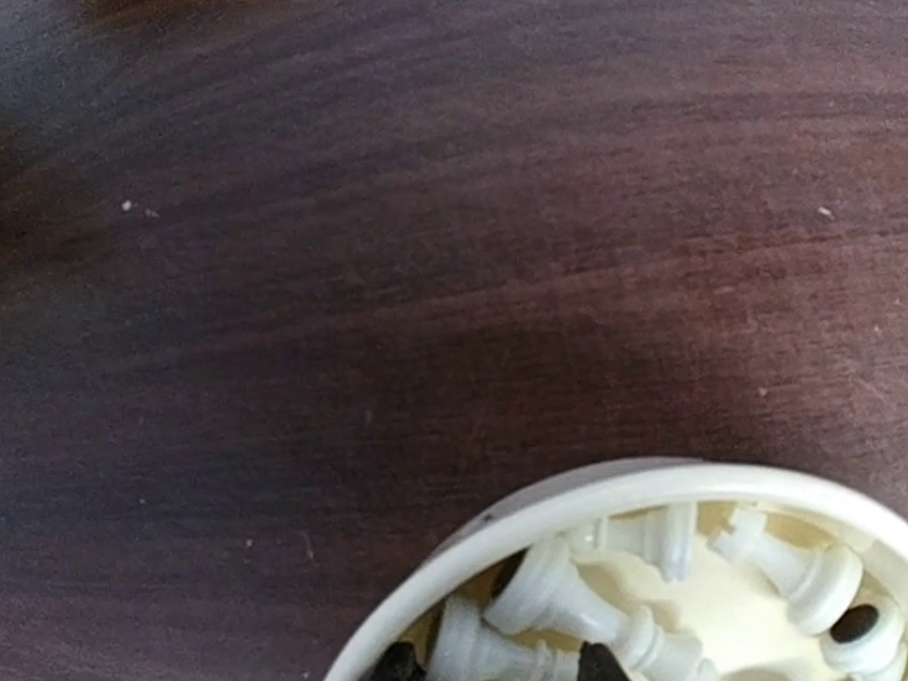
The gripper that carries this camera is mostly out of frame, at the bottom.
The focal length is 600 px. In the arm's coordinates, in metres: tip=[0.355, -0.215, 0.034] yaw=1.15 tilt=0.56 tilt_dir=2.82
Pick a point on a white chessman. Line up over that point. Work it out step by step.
White chessman: pixel (817, 581)
Going straight down, the gripper lands at: (500, 670)
Gap right in the image ~ 0.055 m
Gap up in the image ~ 0.014 m
Image right, in the arm's axes = (cos(yaw), sin(yaw)) = (cos(1.15), sin(1.15)) = (0.408, 0.913)
Image up, in the arm's axes = (-sin(yaw), cos(yaw)) = (-0.913, 0.408)
Move = gap right * image right + gap up * image up = 0.055 * (0.408, 0.913) + 0.014 * (-0.913, 0.408) = (0.010, 0.056) m
Goal = tip + move = (0.355, -0.215) + (0.010, 0.056) = (0.365, -0.159) m
Length of the move = sqrt(0.010**2 + 0.056**2) = 0.057 m
Lined up already (within 0.02 m)? 0.057 >= 0.02, so no
